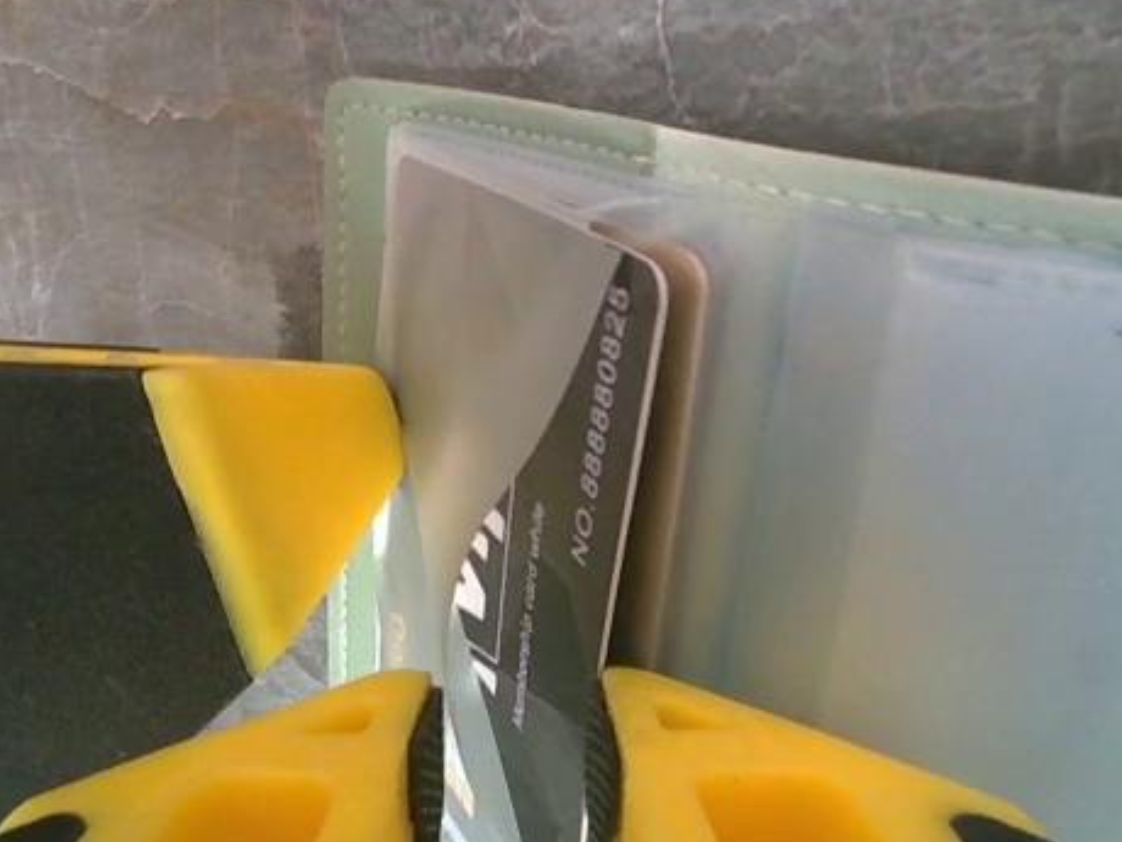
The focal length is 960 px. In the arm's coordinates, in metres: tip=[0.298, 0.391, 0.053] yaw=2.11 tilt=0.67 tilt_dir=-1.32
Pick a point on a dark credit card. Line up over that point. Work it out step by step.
Dark credit card: at (579, 469)
Spot straight below the gripper: (581, 652)
Gap right in the picture: about -0.003 m
Gap up in the picture: about 0.019 m
Picture right, in the arm's axes = (cos(yaw), sin(yaw)) = (cos(2.11), sin(2.11)) = (-0.513, 0.858)
Picture up, in the arm's axes = (-sin(yaw), cos(yaw)) = (-0.858, -0.513)
Move = gap right * picture right + gap up * picture up = -0.003 * (-0.513, 0.858) + 0.019 * (-0.858, -0.513) = (-0.015, -0.012) m
Target = tip + move = (0.298, 0.391) + (-0.015, -0.012) = (0.283, 0.379) m
Length of the move = sqrt((-0.015)^2 + (-0.012)^2) = 0.019 m
Already lined up (within 0.02 m)? 0.019 < 0.02, so yes
